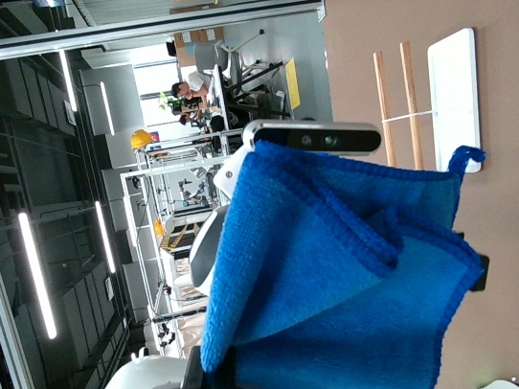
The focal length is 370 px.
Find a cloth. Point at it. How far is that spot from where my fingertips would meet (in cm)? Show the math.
Where the fingertips would meet: pixel (213, 366), depth: about 16.4 cm
Cloth: pixel (345, 273), depth: about 13.3 cm
Forward = object depth - fingertip depth = 13.3 - 16.4 = -3.1 cm
Right of the fingertips: about 4.9 cm
Down from the fingertips: about -4.5 cm
Distance = sqrt(forward^2 + right^2 + down^2) = sqrt((-3.1)^2 + 4.9^2 + (-4.5)^2) = 7.3 cm
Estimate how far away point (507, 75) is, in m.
0.553
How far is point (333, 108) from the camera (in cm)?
117.1
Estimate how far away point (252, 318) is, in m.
0.143
